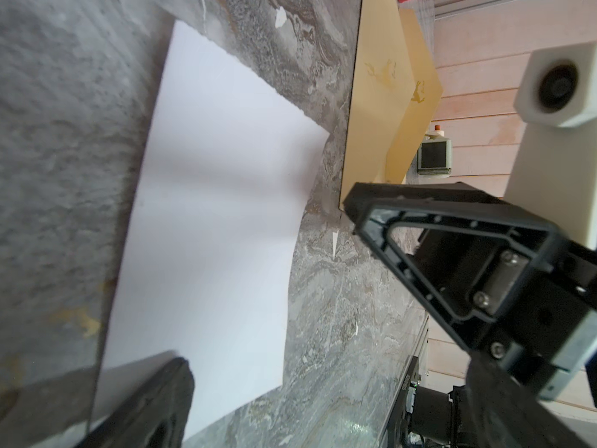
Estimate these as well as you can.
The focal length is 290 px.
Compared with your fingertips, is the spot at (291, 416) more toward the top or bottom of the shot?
bottom

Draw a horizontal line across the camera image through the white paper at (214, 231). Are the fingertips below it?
yes

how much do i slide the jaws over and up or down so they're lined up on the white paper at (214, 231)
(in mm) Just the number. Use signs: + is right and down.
(-42, -32)

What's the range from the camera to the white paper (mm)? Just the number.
106

